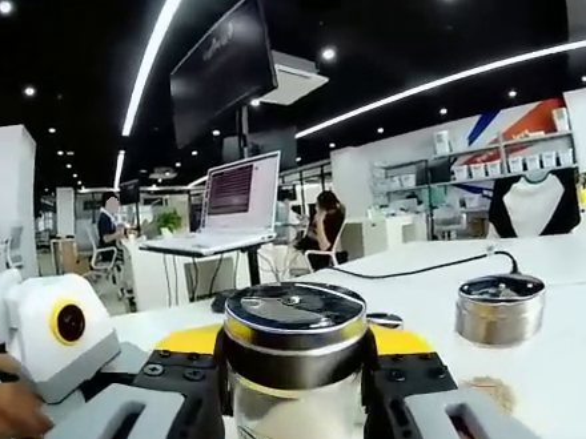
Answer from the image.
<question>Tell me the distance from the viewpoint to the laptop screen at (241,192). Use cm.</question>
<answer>Looks like 86.7 centimeters.</answer>
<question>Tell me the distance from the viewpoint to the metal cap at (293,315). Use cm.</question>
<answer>Looks like 9.0 centimeters.</answer>
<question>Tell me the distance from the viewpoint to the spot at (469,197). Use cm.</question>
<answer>Looks like 430.4 centimeters.</answer>
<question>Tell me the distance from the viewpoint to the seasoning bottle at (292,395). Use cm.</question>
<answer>Looks like 8.1 centimeters.</answer>
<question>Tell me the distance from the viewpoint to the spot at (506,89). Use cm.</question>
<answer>Looks like 353.8 centimeters.</answer>
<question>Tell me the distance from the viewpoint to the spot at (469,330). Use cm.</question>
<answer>Looks like 11.4 centimeters.</answer>
